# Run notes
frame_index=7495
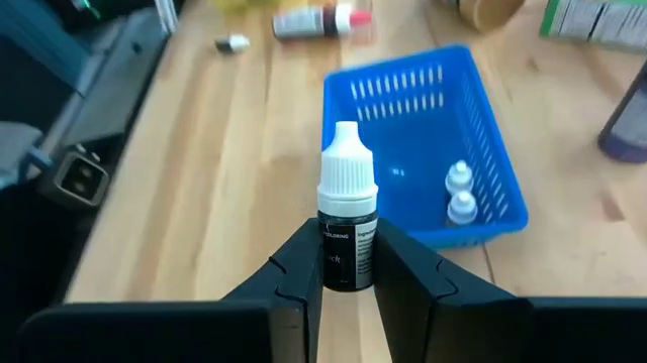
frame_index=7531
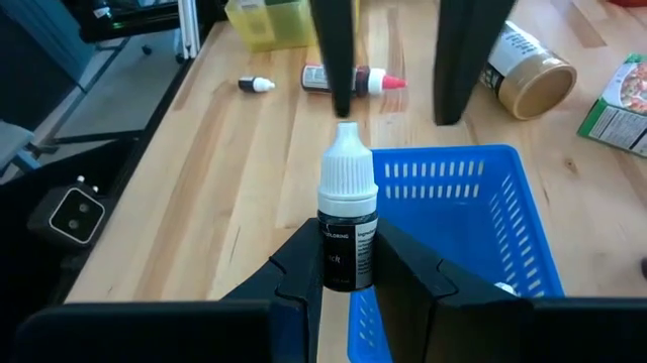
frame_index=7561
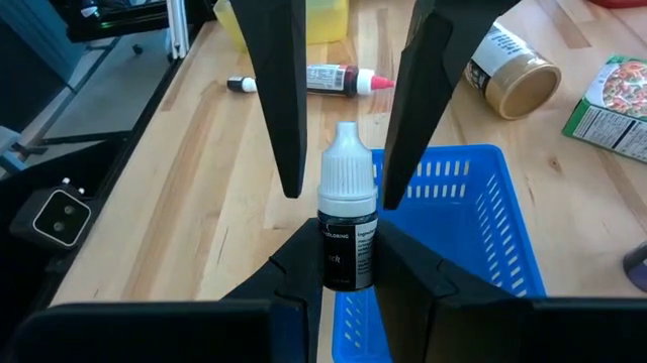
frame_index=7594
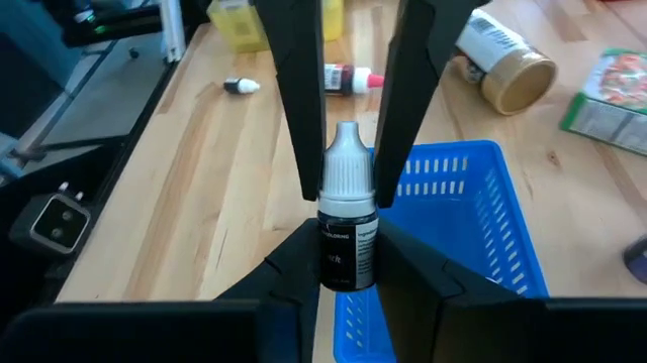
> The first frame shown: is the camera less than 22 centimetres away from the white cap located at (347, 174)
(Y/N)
Y
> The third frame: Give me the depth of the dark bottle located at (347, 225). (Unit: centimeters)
8.9 centimetres
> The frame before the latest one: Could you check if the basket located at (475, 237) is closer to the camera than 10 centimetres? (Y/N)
N
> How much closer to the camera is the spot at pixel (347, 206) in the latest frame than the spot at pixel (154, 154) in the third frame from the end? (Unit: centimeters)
30.6 centimetres
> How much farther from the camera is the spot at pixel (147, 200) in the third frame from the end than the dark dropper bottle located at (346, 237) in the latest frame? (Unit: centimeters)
26.1 centimetres
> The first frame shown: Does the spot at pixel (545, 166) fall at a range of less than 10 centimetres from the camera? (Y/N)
N
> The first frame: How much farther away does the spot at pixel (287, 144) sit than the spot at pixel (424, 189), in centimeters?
7.0 centimetres
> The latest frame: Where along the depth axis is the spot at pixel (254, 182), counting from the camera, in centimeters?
33.5 centimetres
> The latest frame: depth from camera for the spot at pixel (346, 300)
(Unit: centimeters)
19.9 centimetres
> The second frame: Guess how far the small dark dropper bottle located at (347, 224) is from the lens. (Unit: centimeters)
8.9 centimetres
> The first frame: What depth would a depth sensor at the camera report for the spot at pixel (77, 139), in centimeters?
209.0 centimetres
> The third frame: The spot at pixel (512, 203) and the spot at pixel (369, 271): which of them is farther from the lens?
the spot at pixel (512, 203)
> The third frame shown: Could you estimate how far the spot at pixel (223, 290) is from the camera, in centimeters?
26.9 centimetres
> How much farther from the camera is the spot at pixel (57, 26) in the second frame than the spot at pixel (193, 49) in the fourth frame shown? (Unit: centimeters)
169.3 centimetres
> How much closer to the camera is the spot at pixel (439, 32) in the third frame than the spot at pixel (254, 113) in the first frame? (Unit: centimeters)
28.7 centimetres
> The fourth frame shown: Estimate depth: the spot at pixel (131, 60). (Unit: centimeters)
245.6 centimetres
